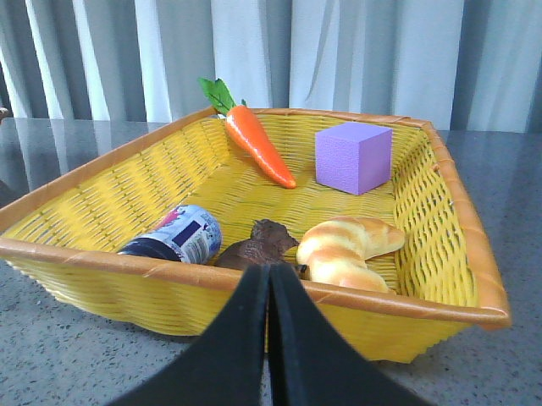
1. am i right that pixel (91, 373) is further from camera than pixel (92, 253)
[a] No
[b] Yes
[b]
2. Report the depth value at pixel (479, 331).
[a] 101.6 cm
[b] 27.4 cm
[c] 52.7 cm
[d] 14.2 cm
[b]
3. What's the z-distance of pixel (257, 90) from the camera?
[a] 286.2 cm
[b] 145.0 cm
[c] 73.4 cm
[c]
